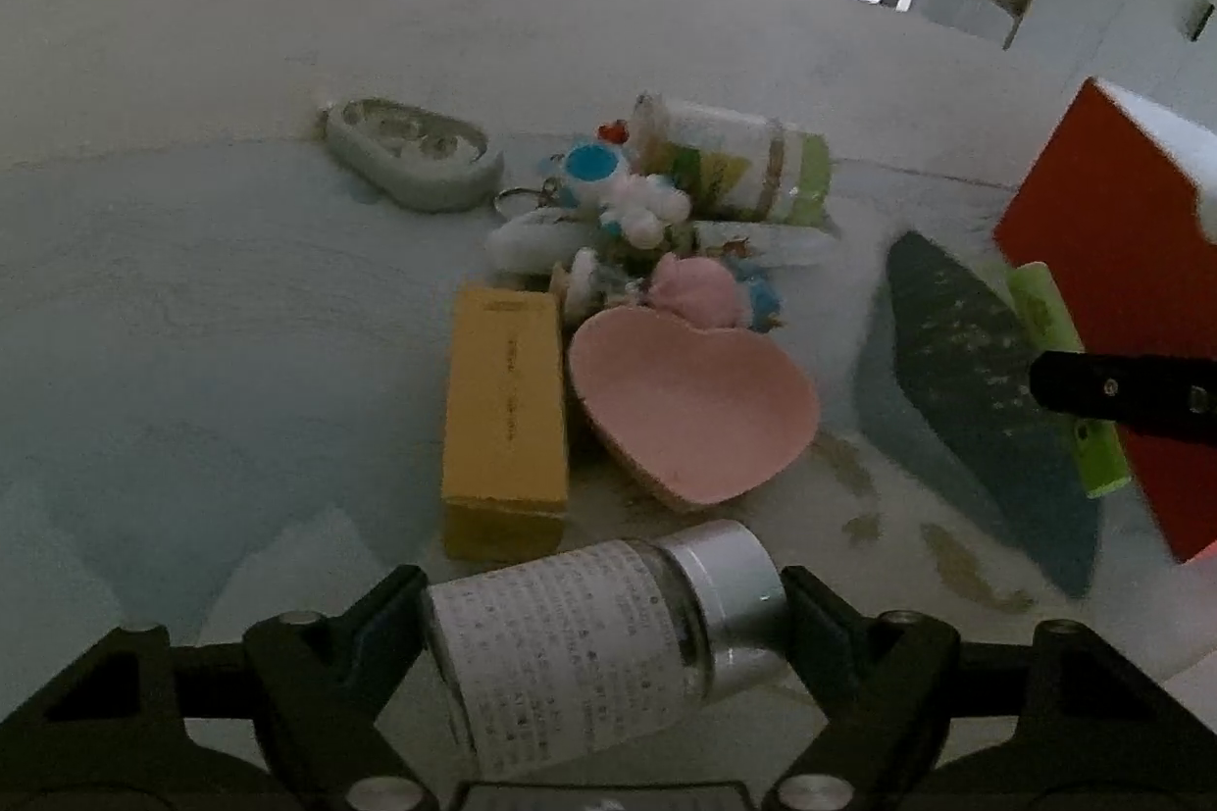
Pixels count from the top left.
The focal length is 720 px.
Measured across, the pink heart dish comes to 2.8 in.
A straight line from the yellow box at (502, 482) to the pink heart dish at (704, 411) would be 2.8 in long.
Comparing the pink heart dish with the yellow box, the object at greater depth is the pink heart dish.
